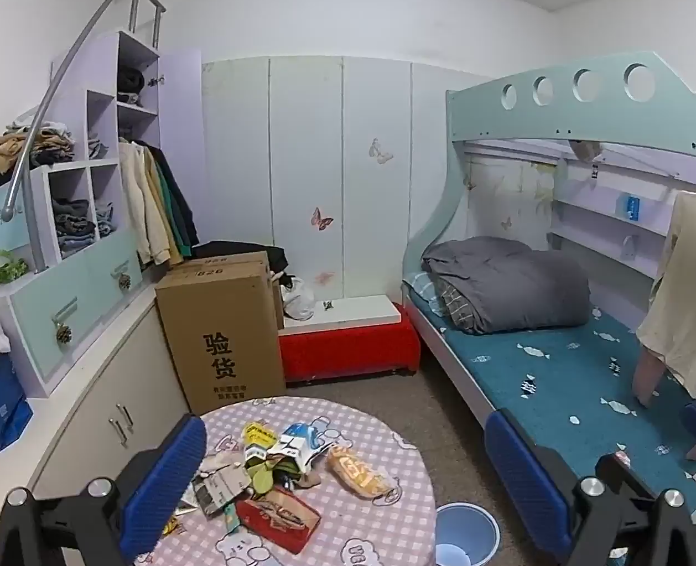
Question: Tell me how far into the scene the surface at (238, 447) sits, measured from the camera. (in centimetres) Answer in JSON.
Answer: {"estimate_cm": 60.3}

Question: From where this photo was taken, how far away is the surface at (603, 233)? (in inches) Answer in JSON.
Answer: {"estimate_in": 66.3}

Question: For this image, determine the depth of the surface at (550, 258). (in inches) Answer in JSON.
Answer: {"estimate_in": 64.2}

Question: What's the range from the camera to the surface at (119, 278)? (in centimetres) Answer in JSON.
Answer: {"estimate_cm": 106.4}

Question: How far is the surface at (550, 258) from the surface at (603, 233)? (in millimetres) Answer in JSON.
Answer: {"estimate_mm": 532}

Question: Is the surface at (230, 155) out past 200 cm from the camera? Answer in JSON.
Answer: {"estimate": false}

